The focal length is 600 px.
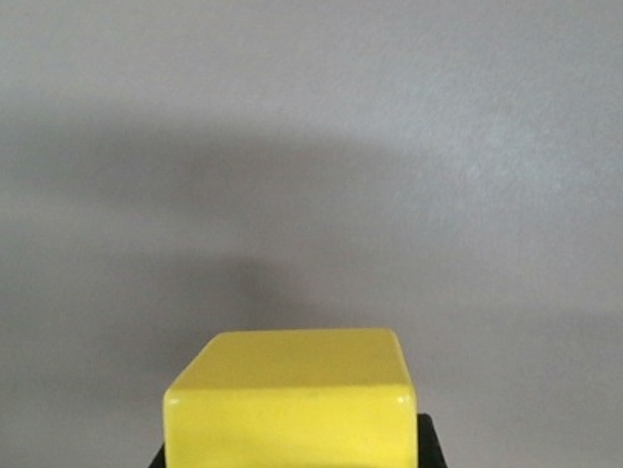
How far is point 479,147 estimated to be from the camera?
0.249 m

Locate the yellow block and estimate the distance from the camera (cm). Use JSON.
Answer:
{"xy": [289, 425], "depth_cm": 11.7}

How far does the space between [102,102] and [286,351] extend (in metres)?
0.161

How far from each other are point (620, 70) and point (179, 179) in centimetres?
19.3

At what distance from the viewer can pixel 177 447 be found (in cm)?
12.0

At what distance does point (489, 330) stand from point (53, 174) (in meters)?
0.201

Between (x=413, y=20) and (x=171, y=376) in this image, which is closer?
(x=413, y=20)

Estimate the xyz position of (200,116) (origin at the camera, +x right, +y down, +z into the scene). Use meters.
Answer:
(-0.047, -0.050, 0.254)

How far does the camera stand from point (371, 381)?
12.1cm

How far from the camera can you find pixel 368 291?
25.9 centimetres

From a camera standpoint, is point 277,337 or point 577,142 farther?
point 577,142

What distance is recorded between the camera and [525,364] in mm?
259

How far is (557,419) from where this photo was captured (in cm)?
26.1

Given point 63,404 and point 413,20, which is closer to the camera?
point 413,20

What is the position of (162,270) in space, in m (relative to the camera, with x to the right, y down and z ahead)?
(-0.064, 0.016, 0.263)

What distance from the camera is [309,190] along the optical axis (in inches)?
10.05

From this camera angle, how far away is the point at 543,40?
0.796 feet
